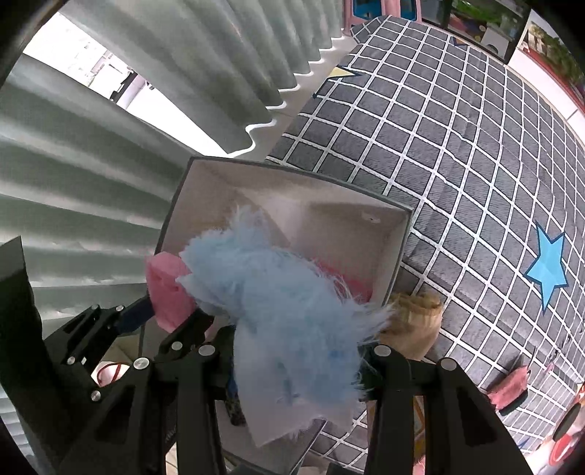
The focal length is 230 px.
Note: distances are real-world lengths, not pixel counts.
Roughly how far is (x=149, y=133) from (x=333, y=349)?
676 millimetres

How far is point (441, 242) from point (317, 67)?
1.098 meters

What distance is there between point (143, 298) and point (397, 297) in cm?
22.6

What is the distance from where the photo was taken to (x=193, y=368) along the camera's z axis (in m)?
0.067

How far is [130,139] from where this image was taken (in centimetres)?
44.9

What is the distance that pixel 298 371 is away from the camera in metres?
0.077

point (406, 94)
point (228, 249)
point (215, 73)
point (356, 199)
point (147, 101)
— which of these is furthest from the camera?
point (147, 101)

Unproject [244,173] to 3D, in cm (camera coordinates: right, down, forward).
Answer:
(-4.8, -7.2, 20.0)

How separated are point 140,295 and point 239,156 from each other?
2.459 feet

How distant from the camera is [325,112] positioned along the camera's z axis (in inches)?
9.99

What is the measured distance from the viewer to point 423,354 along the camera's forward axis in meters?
0.179

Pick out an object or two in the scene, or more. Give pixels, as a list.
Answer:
- blue fluffy cloth (277, 303)

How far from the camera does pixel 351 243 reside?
23.5cm

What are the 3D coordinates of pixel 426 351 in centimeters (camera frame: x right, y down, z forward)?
(13.0, 10.1, 17.9)

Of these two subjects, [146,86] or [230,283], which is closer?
[230,283]

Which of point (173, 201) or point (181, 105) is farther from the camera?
point (181, 105)

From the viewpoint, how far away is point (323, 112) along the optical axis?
0.836ft

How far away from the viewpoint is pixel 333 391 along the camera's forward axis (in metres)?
0.074
